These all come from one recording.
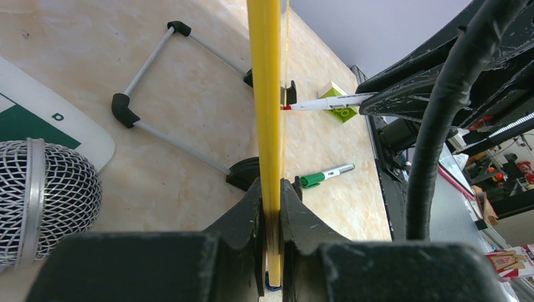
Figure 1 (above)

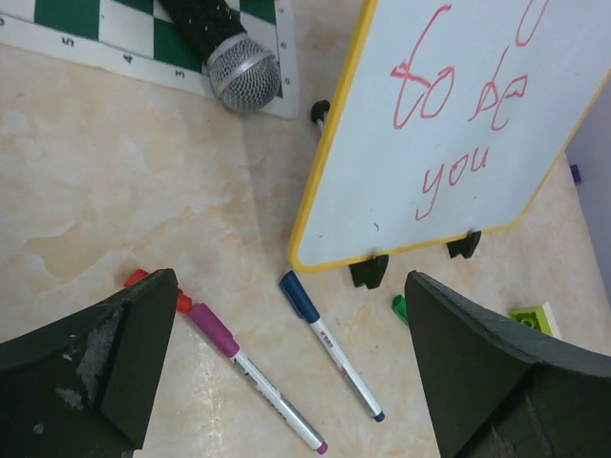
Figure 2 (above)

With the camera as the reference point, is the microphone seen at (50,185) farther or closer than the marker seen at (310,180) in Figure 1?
Closer.
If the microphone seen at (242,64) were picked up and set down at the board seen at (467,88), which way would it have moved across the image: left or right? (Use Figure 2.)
Right.
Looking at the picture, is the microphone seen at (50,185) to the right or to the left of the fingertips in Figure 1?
Left.
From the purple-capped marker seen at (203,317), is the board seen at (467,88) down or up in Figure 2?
Up.
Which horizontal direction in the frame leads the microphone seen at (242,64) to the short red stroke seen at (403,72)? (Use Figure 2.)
Right.
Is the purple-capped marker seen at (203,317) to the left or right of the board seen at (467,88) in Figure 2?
Left.
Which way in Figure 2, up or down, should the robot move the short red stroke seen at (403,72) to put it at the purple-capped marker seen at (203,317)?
Down.
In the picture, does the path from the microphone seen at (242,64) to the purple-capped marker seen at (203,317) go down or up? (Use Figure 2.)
Down.
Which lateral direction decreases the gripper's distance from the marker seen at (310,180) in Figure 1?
Right.
